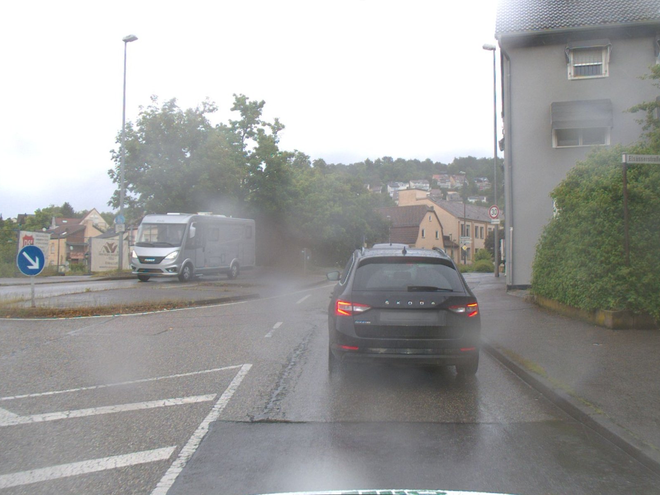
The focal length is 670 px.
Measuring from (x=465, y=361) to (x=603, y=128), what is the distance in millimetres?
15513

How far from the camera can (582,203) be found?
12.8 metres

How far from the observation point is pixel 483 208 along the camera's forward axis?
29.9m

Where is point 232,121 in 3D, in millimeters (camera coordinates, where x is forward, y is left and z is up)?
(41392, 5976, 7389)

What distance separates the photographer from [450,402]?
21.9 feet

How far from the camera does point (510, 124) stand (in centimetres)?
2047

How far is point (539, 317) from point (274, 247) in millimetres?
31518

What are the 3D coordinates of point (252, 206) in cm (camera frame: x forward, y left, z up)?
(4110, 474, 239)

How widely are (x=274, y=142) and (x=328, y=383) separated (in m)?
37.3

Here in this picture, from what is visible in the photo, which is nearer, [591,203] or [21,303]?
[591,203]

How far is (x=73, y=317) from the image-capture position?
13.4m

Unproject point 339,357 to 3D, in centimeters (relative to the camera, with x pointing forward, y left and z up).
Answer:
(691, -10, -109)

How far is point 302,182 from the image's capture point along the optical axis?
4910 cm

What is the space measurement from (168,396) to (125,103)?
2471 centimetres

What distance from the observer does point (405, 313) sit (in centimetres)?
670

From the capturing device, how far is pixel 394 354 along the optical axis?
6627 mm

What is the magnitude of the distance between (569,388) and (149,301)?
33.5 ft

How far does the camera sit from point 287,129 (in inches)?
1690

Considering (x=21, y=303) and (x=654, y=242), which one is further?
(x=21, y=303)

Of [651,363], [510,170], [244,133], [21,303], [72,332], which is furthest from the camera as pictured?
[244,133]

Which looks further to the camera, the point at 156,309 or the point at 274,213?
the point at 274,213

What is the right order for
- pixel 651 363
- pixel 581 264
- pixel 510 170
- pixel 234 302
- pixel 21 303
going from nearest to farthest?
pixel 651 363 → pixel 581 264 → pixel 21 303 → pixel 234 302 → pixel 510 170

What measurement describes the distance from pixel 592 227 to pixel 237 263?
20.0 meters
